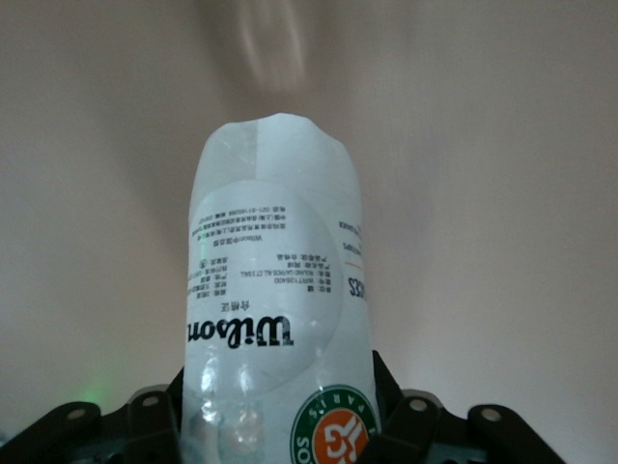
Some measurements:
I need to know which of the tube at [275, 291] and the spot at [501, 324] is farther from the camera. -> the spot at [501, 324]
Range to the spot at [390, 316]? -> around 35.8cm
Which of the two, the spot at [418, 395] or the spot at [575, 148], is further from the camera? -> the spot at [575, 148]
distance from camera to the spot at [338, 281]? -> around 12.2cm
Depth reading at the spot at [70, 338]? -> around 46.6cm
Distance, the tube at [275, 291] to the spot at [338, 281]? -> around 2.1cm
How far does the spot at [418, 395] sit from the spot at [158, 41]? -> around 22.9cm
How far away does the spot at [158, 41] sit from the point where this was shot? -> around 21.8cm
